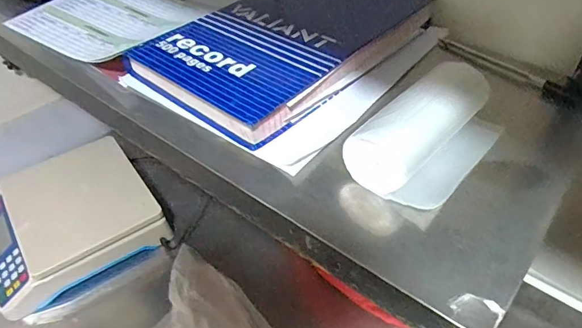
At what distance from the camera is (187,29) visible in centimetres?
42.1

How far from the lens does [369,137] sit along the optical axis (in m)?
0.291

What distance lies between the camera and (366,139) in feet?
0.955

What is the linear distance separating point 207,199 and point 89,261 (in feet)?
0.624

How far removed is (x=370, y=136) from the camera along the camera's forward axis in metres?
0.291

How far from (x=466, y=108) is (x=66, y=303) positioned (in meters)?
0.570

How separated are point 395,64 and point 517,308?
14.03 inches

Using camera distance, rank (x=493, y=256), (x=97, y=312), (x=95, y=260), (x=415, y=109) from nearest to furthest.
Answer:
(x=493, y=256) → (x=415, y=109) → (x=95, y=260) → (x=97, y=312)

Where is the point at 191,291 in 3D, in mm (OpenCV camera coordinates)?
(-121, 156, 535)

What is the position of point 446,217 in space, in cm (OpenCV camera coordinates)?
(10.9, 3.7, 29.4)

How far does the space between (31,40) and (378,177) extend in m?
0.420

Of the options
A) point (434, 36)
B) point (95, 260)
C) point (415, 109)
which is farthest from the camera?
point (95, 260)

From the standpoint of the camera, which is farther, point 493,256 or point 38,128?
point 38,128

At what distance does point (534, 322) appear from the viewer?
52.6 cm

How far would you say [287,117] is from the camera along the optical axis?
360mm

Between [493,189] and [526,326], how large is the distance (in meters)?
0.320

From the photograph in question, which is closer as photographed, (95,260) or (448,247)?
(448,247)

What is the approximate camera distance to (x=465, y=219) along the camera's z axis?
293 mm

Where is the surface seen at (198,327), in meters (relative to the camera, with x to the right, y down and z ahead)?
(-0.106, 0.189, 0.502)

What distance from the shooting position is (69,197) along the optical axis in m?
0.691

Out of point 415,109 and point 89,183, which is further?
point 89,183

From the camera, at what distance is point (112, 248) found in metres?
0.599

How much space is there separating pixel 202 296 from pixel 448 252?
35.4cm
